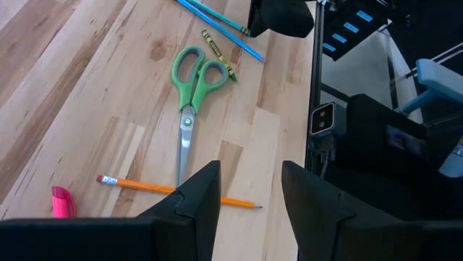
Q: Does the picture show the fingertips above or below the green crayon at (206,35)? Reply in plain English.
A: The fingertips appear below the green crayon at (206,35) in the picture.
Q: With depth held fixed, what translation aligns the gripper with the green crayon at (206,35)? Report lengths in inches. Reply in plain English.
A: 2.0 in to the left and 2.8 in up in the tool frame.
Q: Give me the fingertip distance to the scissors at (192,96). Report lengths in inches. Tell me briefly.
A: Around 8.7 in, I'd say.
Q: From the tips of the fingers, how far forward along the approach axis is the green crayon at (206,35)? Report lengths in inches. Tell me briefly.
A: Approximately 11.3 in.
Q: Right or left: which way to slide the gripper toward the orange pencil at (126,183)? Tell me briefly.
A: Confirmed: left.
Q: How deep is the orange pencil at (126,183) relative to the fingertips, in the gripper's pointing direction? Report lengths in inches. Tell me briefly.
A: Looks like 4.5 in.
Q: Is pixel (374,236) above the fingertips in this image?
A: No.
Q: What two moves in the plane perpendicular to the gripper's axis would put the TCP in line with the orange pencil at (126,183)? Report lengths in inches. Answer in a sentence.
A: In the gripper's own frame, pointing the fingers straight at the orange pencil at (126,183) calls for a shift of 4.8 in to the left and 3.1 in down.
